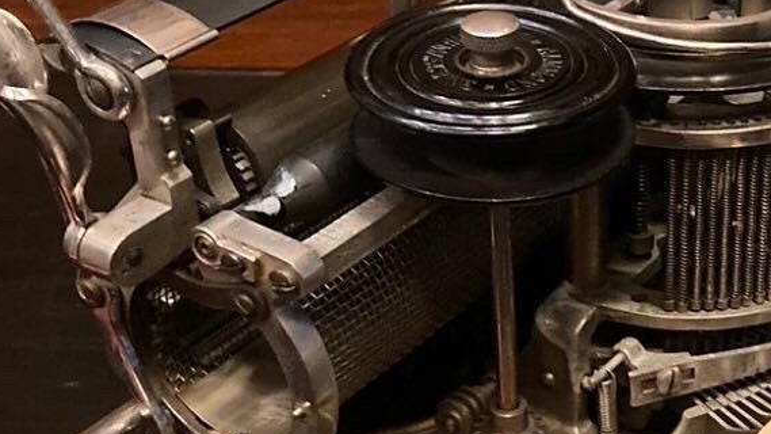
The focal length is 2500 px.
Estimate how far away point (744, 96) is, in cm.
47.2
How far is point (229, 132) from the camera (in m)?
0.450
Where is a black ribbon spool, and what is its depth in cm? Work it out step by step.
Location: (489, 103)
Edges: (352, 96), (628, 111)
Size in pixels = √((628 - 352)² + (111 - 96)²) = 276 px
Actual size ≈ 4.9 cm
Distance = focal length · actual size / size in pixels = 2500 · 4.9 / 276 = 44.4 cm
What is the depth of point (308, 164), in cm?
45.7
